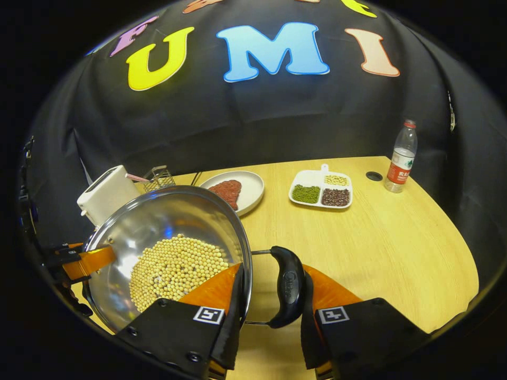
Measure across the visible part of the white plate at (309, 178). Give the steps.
True size ≈ 16.9 cm
Edge pixels: (292, 181), (352, 189)
Size in pixels = √((352 − 292)² + (189 − 181)²) = 61 px
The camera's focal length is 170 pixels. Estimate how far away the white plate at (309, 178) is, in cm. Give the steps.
Depth = focal length × true size ÷ size in pixels = 170 × 16.9 ÷ 61 = 47.1 cm
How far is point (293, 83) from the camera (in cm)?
45.3
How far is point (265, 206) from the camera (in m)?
0.430
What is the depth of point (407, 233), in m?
0.278
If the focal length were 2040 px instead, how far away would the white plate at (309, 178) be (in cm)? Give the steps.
Depth = focal length × true size ÷ size in pixels = 2040 × 16.9 ÷ 61 = 565.2 cm
